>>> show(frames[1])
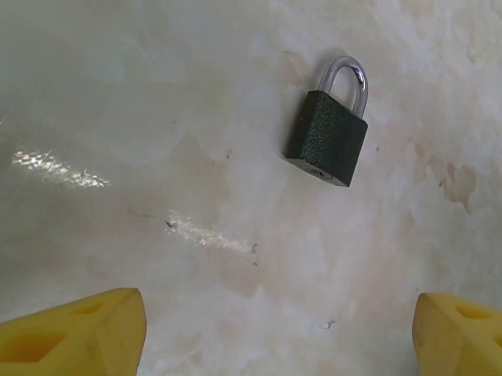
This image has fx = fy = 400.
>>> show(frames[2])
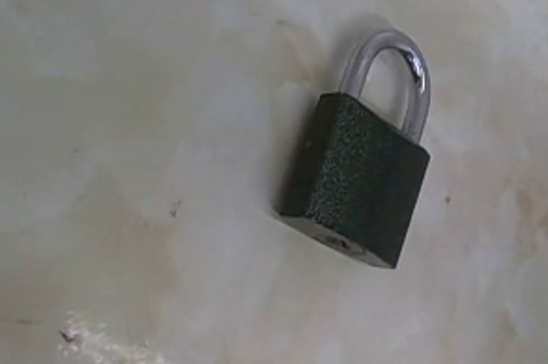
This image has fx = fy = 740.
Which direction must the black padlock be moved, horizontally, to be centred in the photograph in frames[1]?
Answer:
left
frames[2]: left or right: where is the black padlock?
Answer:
right
